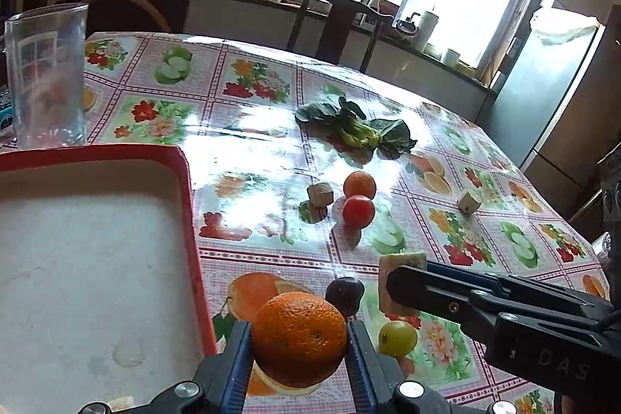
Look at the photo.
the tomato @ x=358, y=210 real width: 1.2 in
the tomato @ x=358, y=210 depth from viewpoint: 11.1 in
